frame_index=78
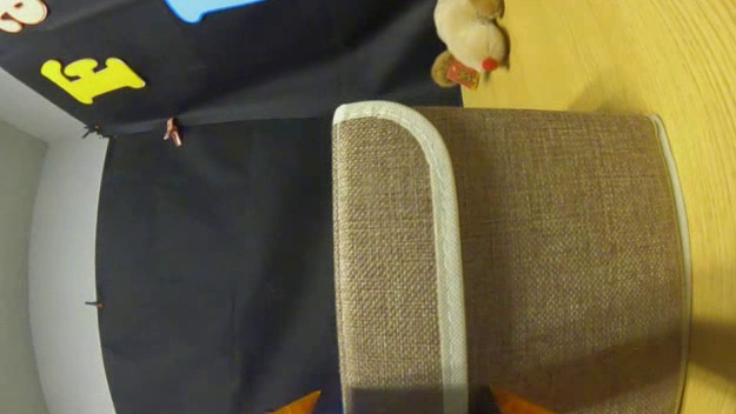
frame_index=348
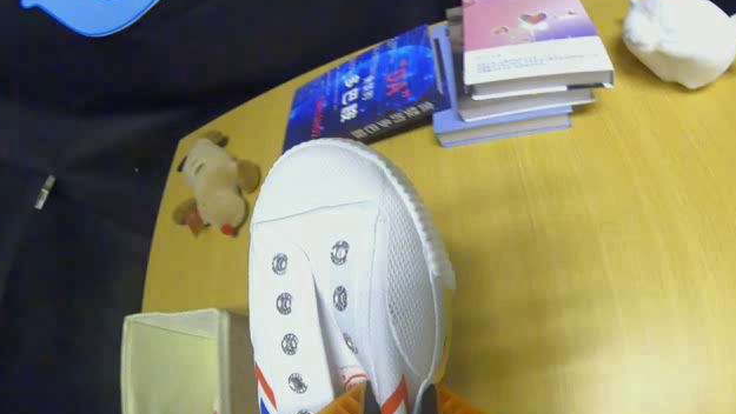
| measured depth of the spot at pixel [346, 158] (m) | 0.15 |
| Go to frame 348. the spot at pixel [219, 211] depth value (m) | 0.57 |
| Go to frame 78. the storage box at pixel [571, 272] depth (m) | 0.14 |
